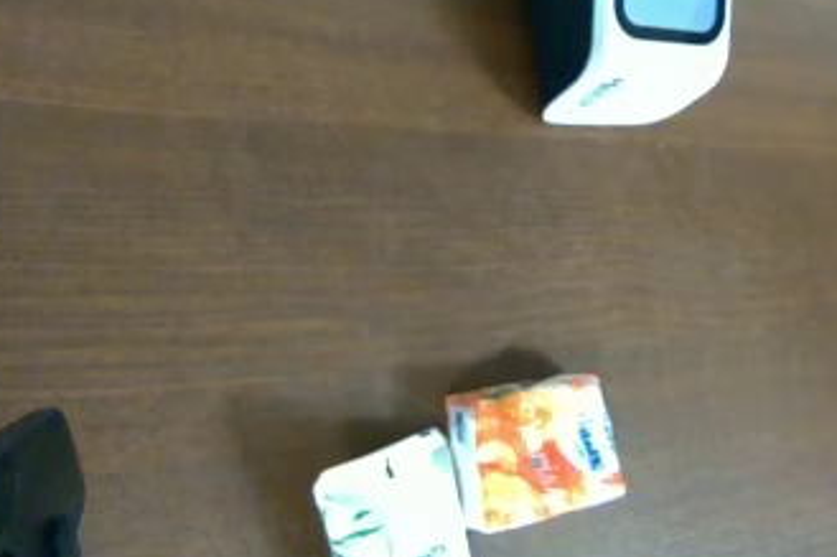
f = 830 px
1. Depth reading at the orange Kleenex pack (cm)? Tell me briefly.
Close to 34.4 cm.
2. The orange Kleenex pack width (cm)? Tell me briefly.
The orange Kleenex pack: about 5.3 cm.
